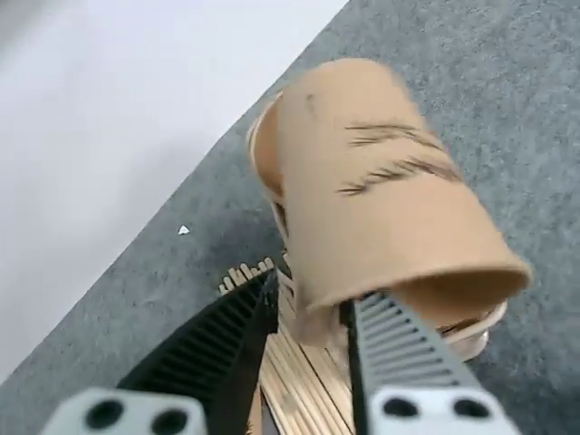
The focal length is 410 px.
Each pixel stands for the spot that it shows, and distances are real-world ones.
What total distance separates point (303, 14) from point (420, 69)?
0.451ft

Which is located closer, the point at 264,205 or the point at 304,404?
the point at 304,404

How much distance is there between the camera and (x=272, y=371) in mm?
332

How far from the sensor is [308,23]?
1.433 feet

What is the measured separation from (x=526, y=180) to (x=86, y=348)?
42.8 cm

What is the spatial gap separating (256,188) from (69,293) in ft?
0.77

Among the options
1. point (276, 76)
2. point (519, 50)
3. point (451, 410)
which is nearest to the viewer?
point (451, 410)

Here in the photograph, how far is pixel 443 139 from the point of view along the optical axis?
0.35 metres

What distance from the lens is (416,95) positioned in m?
0.38

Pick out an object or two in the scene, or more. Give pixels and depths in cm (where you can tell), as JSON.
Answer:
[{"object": "chopsticks", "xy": [294, 375], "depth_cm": 32.4}, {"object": "cup", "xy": [381, 190]}]

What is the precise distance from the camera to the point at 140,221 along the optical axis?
446 mm

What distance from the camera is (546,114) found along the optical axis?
0.33 metres

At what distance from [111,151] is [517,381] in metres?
0.37

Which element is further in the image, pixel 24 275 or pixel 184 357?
pixel 24 275

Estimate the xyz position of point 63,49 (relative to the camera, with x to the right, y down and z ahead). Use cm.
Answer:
(-16.9, -12.5, 30.7)

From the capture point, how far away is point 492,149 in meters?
0.33

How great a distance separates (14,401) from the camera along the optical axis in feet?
1.39

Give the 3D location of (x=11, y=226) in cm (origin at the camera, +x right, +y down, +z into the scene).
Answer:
(-24.4, 0.9, 36.0)
